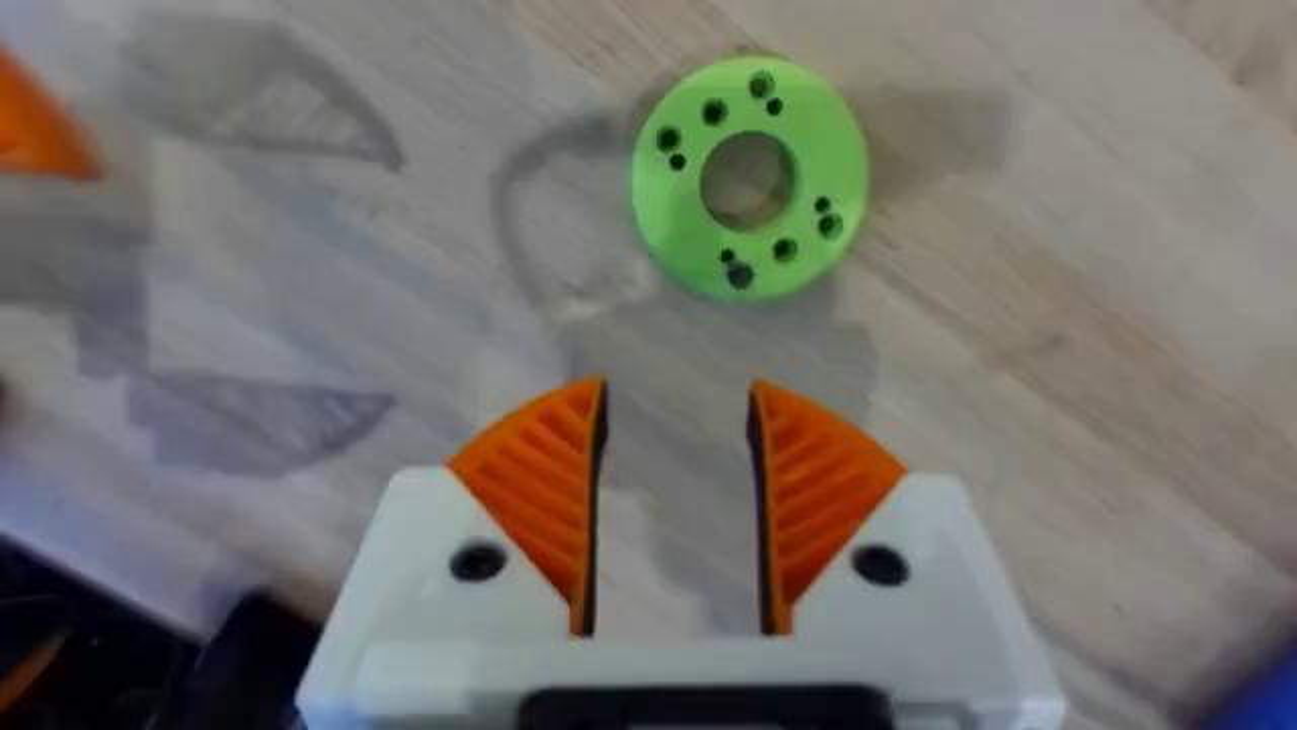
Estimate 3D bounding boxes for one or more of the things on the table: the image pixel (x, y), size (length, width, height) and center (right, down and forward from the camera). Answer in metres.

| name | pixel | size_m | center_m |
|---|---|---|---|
| green ring disc | [823, 140] | [0.086, 0.085, 0.019] | [0.038, -0.070, 0.283] |

